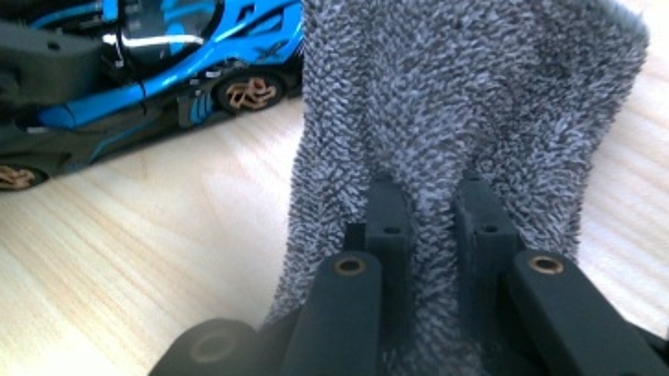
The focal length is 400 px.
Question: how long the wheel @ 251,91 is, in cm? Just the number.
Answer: 2.2

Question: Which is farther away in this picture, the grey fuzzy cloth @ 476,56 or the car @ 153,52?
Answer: car

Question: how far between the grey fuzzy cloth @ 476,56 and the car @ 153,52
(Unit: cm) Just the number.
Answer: 10.8

